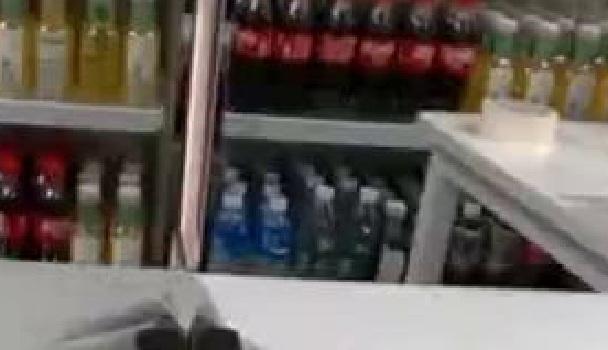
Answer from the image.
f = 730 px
Q: Is it the surface at (212, 263) or the surface at (512, 340) that's closer to the camera? Format: JSON
A: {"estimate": "surface at (512, 340)"}
Q: In terms of distance from the camera, does the surface at (391, 168) exceed the surface at (128, 29)? Format: JSON
A: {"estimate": true}
Q: how far away is the surface at (239, 51) from the camera in this shot
In centimetres, please. Format: JSON
A: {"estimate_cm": 120}
Q: Are the camera and the surface at (604, 64) separated by more than 300 centimetres? Format: JSON
A: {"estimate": false}
Q: What's the camera's distance to the surface at (142, 139) in centimetres? Format: JSON
A: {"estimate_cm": 137}
Q: What is the direct line distance between the surface at (142, 139) and the surface at (128, 29) in centimetres? Format: JSON
A: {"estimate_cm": 27}
